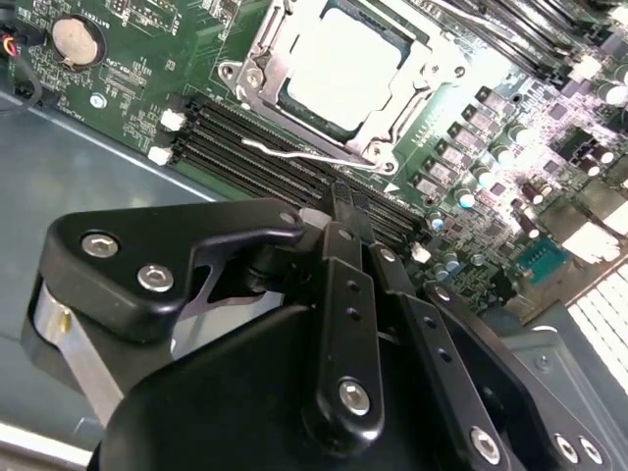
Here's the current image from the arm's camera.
**Question:** I want to know how far point column 88, row 146 is from the camera.
**Answer:** About 19.7 cm

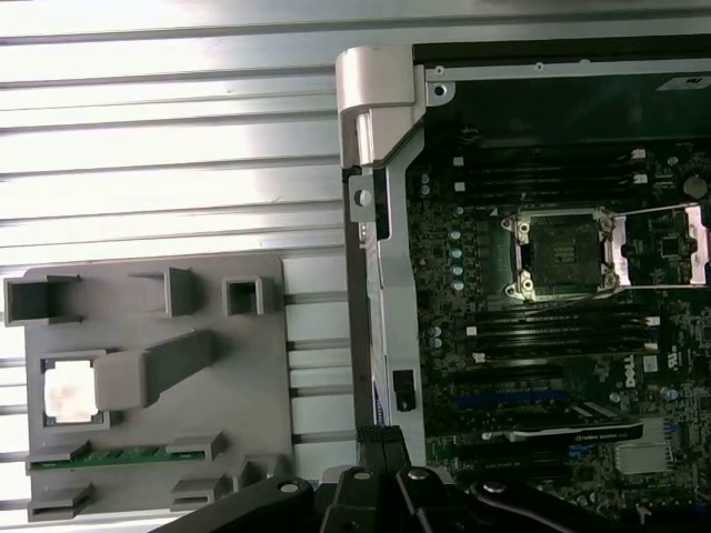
**Question:** I want to know how far point column 140, row 470 is from the camera.
**Answer:** About 36.5 cm

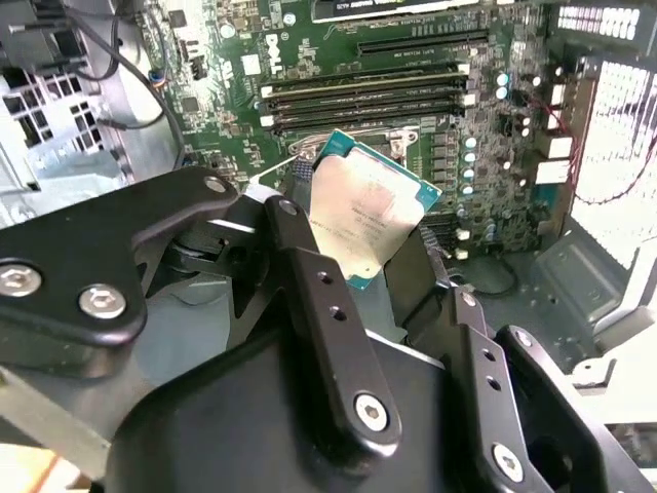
**Question:** I want to know how far point column 277, row 229 is from the camera.
**Answer:** About 9.9 cm

